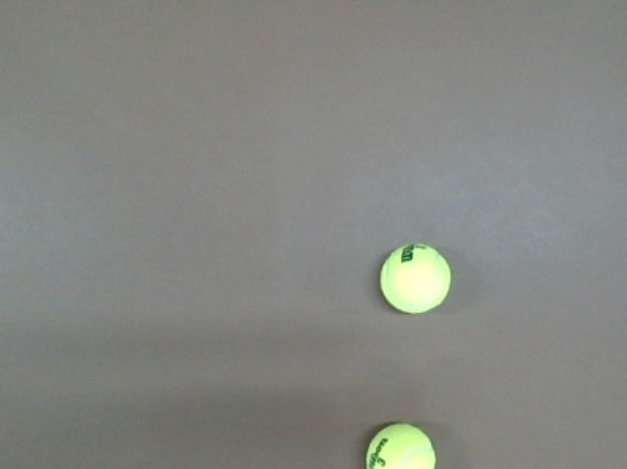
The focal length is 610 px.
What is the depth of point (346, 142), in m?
0.62
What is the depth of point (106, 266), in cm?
62.2
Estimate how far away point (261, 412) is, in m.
0.63
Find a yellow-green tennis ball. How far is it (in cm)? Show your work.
Pixel: (400, 453)
Edges: (367, 460), (435, 460)
Size in the image = 435 - 367 = 68 px
Real size: about 6.5 cm
Distance = focal length * real size / size in the image = 610 * 6.5 / 68 = 58.3 cm
